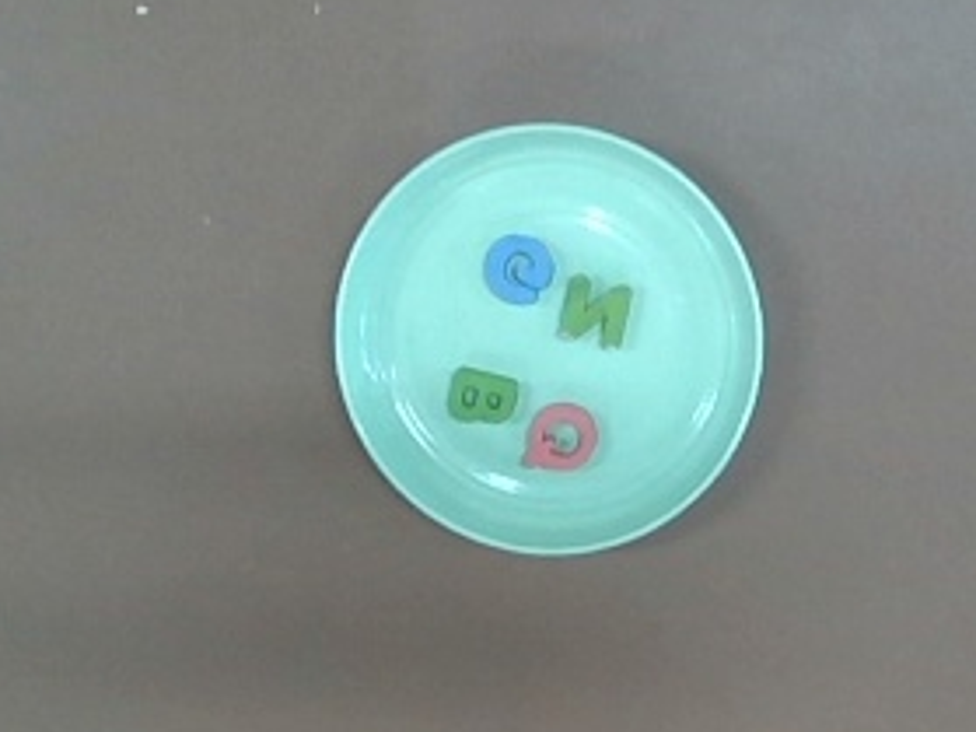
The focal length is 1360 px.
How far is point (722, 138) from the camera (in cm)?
62.7
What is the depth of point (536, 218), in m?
0.634
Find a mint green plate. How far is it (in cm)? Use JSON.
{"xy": [554, 334], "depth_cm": 64.6}
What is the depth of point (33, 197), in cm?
64.3
